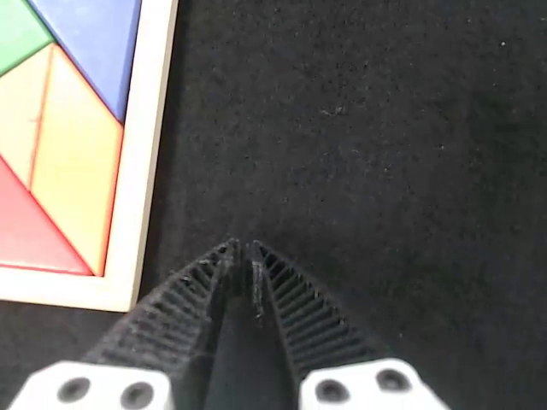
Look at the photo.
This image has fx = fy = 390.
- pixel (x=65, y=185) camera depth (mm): 138
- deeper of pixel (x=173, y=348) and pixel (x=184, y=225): pixel (x=184, y=225)
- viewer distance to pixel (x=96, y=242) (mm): 137
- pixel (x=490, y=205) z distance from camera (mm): 153
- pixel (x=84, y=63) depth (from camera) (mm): 141
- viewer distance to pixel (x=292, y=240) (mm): 147
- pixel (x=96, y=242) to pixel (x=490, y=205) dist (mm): 149
